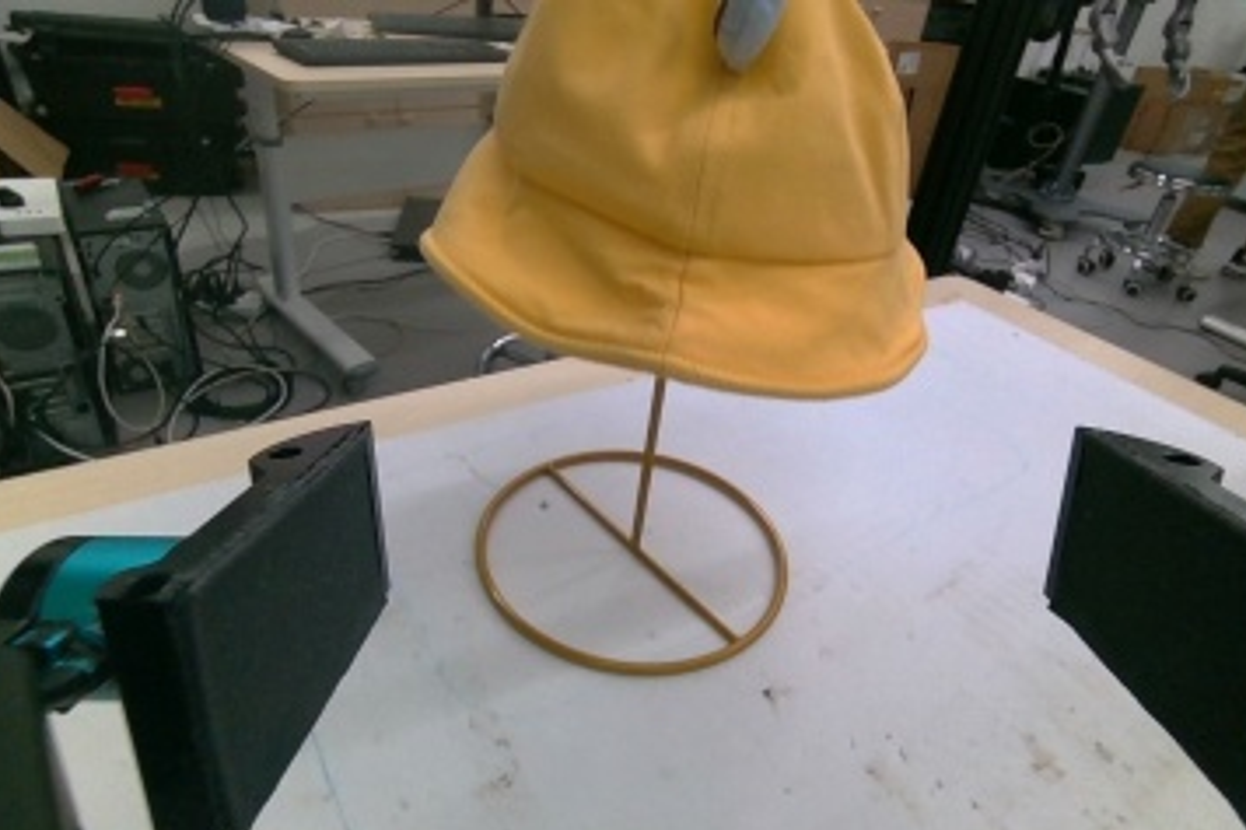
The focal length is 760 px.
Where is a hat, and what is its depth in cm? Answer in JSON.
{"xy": [670, 229], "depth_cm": 21.5}
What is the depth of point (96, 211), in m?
1.393
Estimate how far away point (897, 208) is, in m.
0.247
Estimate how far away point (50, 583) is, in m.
0.066
